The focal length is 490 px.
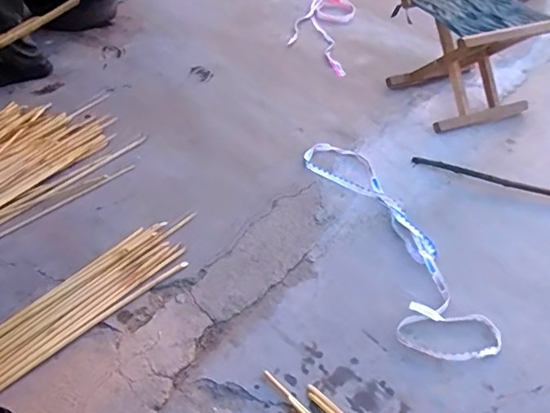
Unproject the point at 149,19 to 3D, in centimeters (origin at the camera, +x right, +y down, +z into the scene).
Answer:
(-44.5, -66.2, 174.2)

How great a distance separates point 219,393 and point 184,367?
7.7cm

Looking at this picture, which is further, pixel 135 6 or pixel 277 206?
pixel 135 6

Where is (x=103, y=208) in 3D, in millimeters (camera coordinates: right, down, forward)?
(-392, 5, 1119)

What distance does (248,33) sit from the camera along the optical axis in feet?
5.43

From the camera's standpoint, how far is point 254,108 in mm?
1389

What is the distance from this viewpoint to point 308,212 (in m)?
1.10

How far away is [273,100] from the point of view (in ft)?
4.65

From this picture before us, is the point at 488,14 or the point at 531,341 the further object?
the point at 488,14

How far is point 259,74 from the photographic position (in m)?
1.50

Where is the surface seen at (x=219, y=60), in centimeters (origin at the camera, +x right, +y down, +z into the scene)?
(-17.5, -46.2, 155.5)

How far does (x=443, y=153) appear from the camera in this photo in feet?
4.03

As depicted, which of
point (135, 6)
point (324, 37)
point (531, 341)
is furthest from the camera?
point (135, 6)

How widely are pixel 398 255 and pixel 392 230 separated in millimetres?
65

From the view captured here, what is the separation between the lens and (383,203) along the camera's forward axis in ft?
3.64

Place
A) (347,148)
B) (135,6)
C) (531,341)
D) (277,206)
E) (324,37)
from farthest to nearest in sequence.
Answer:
(135,6)
(324,37)
(347,148)
(277,206)
(531,341)

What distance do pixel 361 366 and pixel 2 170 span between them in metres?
0.95

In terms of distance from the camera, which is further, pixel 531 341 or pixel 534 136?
pixel 534 136

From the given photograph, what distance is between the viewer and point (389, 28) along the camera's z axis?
5.417ft

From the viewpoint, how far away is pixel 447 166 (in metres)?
1.20

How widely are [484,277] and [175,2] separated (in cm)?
145.5

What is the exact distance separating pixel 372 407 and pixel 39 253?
28.78 inches

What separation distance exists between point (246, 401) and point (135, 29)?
4.484 ft
